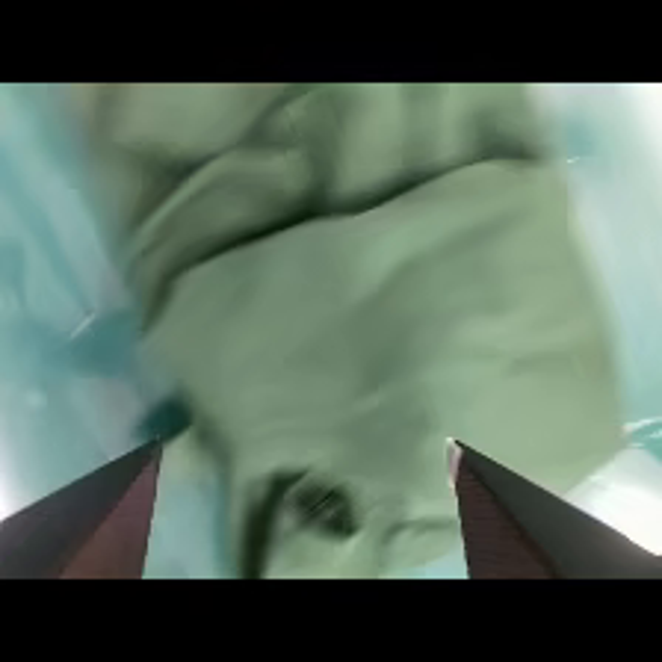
Prompt: Taking 57 cm as the threshold, is the point at (515,202) beyond it from the camera?
Response: no

Prompt: Estimate how far from the lens the point at (338,258) is.
Response: 37.5 cm

Prompt: What's the distance from my viewpoint to the point at (288,471)?
Response: 38.3 cm

